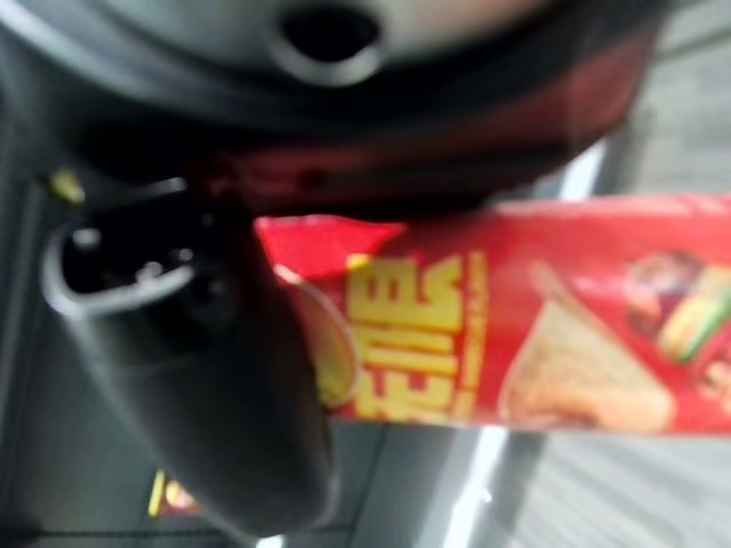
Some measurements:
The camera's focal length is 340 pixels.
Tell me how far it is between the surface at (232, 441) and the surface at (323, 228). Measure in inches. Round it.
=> 2 inches.
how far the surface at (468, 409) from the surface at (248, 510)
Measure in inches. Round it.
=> 2 inches.
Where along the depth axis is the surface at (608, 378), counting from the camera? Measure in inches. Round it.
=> 3 inches.
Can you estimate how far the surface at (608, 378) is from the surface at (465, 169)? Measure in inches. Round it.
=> 2 inches.
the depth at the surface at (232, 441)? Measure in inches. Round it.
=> 3 inches.
